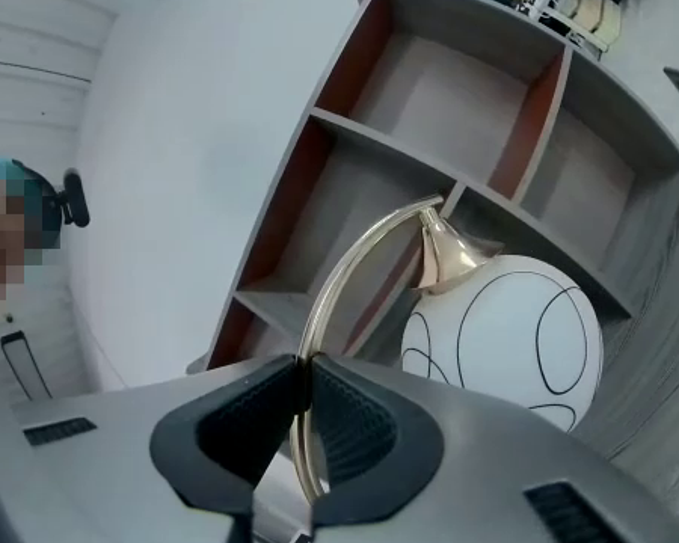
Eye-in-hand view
Prompt: Give the depth of the surface at column 269, row 109 relative to the camera. Answer in millimetres.
Response: 397 millimeters

Prompt: Does the camera see the surface at column 159, row 177 from a shorter distance than the surface at column 411, row 89?
Response: no

Prompt: Which lies at the greater depth: the surface at column 358, row 331 or the surface at column 302, row 210?
Response: the surface at column 302, row 210

